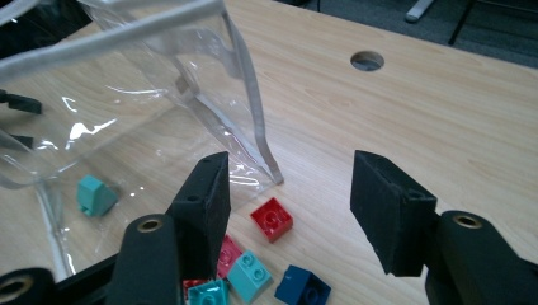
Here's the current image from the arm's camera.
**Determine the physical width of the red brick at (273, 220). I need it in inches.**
1.2 in

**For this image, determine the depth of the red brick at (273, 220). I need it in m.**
0.280 m

